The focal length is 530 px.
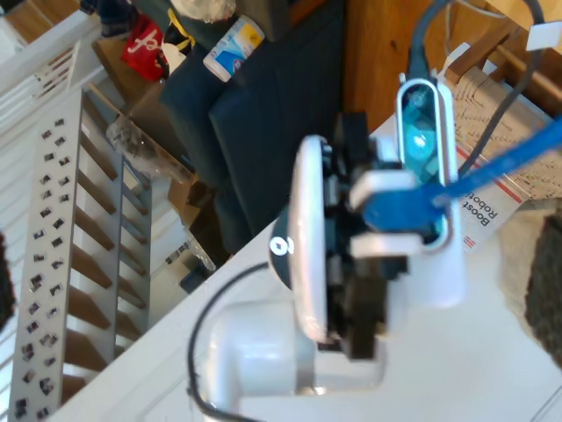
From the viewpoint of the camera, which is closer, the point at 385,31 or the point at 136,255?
the point at 385,31

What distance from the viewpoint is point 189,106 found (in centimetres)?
194.5

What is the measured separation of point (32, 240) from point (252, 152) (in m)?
1.76

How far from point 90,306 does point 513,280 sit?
2.82m

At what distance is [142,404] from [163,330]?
0.641 ft

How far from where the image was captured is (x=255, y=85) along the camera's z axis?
1.96 m

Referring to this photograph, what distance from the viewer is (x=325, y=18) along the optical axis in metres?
2.07

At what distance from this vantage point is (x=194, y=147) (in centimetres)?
210.6

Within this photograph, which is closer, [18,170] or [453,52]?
[453,52]

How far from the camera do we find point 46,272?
309.4cm

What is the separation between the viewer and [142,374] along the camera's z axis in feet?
4.71

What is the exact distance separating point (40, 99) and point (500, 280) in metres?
3.37

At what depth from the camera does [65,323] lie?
9.713 feet

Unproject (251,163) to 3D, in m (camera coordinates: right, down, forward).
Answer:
(-0.149, -0.191, 2.229)

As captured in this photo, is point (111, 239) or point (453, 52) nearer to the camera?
point (453, 52)

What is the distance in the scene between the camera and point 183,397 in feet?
4.53

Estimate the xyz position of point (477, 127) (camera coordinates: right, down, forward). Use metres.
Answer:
(0.498, -0.215, 1.411)

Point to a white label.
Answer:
(491, 206)
